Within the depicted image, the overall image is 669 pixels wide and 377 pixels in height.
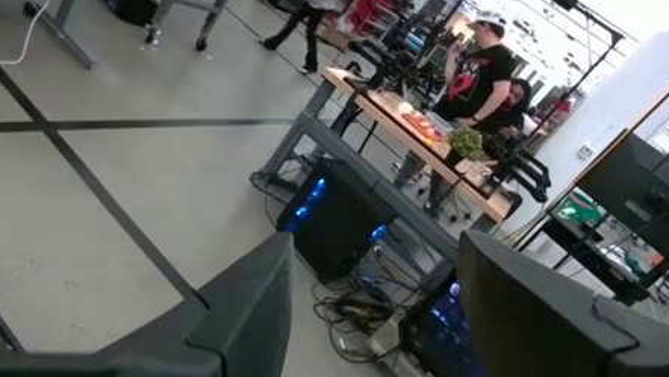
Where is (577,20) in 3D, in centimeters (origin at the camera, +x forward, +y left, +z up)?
(380.3, -191.6, 132.7)

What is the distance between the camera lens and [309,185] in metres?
2.705

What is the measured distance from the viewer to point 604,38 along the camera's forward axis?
3.758 m

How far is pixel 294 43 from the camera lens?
5842mm

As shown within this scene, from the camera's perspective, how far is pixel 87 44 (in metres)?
3.098

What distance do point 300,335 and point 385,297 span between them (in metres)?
0.681

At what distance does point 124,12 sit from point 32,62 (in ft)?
4.196

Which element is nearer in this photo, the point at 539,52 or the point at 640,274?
the point at 640,274

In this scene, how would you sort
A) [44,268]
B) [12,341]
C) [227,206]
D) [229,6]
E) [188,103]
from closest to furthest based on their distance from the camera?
[12,341] → [44,268] → [227,206] → [188,103] → [229,6]

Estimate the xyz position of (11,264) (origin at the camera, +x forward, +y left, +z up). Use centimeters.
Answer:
(161.9, 108.3, -25.3)

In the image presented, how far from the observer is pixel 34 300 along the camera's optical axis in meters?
1.570

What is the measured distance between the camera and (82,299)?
1.685 meters

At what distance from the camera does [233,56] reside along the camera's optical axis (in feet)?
14.974

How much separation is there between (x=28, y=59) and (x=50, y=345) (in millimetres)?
1793

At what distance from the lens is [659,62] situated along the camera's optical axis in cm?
379.1

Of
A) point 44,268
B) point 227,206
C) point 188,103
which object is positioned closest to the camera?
point 44,268

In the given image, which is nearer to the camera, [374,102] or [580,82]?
[374,102]

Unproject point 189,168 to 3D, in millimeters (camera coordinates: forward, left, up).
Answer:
(2711, 806, 112)

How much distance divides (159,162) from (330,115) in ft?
4.002

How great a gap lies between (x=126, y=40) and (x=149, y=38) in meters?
0.189

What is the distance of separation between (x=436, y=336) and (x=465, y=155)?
875mm

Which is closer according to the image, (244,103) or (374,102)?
(374,102)

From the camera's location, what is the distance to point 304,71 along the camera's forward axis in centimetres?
536.6
